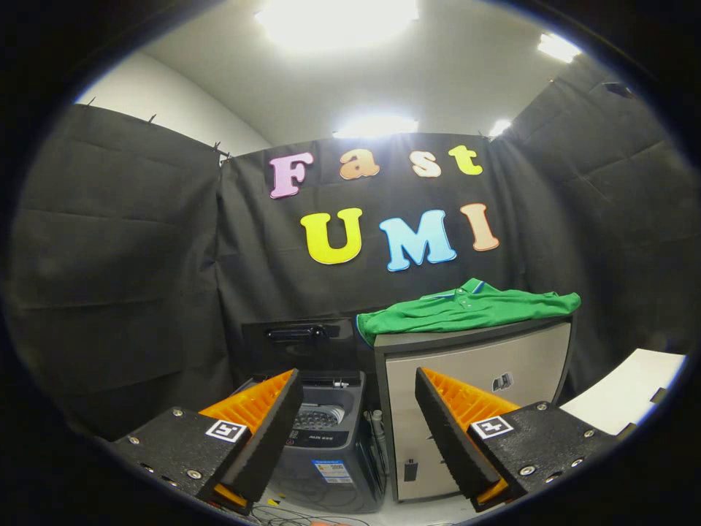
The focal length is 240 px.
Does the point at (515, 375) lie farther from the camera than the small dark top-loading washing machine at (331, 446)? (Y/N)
N
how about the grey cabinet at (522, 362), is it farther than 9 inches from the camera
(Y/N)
Y
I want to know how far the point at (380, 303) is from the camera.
roughly 1.147 metres
